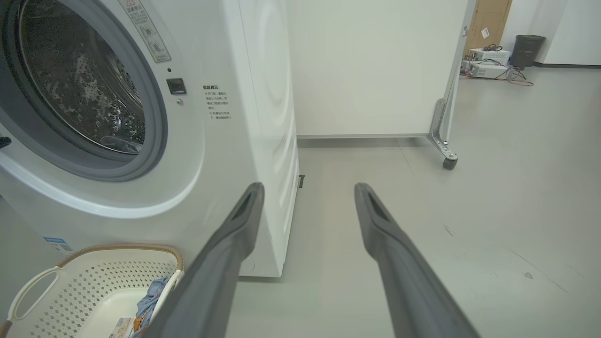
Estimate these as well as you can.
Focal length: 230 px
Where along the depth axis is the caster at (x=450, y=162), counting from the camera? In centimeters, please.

Around 84.4 centimeters.

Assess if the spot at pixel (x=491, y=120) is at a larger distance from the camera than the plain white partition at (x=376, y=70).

yes

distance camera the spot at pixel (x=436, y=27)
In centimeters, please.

It's roughly 75.1 centimeters from the lens.

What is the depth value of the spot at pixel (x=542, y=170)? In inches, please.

Approximately 32.2 inches.

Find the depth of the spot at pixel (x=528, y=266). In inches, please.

The camera is 20.7 inches from the spot at pixel (x=528, y=266).

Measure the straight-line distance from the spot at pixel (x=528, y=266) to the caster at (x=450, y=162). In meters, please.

About 0.425 meters, straight-line.

